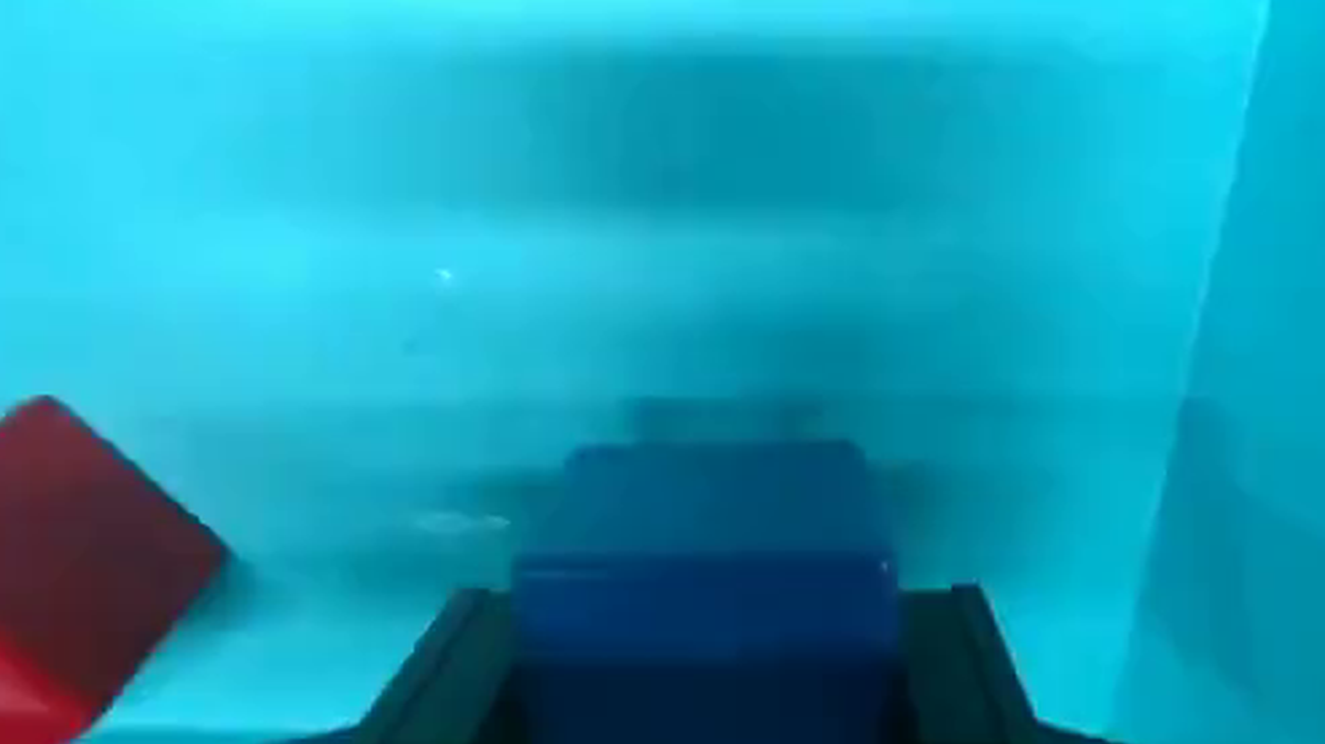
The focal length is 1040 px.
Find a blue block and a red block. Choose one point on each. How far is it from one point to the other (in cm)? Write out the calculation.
Blue block: pixel (705, 594), depth ≈ 11.9 cm
Red block: pixel (60, 562), depth ≈ 18.2 cm
Gap across the image ≈ 11.9 cm
Depth gap = 18.2 - 11.9 = 6.3 cm
Distance = √(gap across the image² + depth gap²) = √(11.9² + 6.3²) = 13.5 cm
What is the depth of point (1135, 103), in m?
0.19
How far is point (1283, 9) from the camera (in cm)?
18.5
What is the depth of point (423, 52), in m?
0.18
